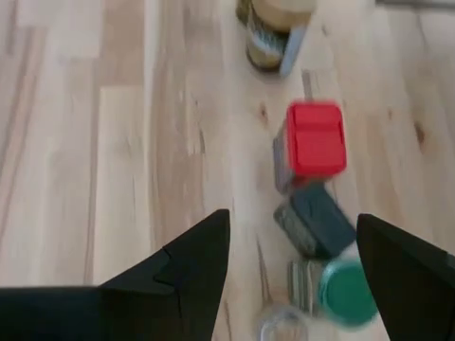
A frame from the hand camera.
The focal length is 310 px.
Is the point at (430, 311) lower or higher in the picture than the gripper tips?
lower

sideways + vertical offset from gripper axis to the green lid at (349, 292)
4.3 centimetres right / 8.8 centimetres down

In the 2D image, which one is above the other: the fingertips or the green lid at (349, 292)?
the fingertips

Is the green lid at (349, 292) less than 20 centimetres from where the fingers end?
yes

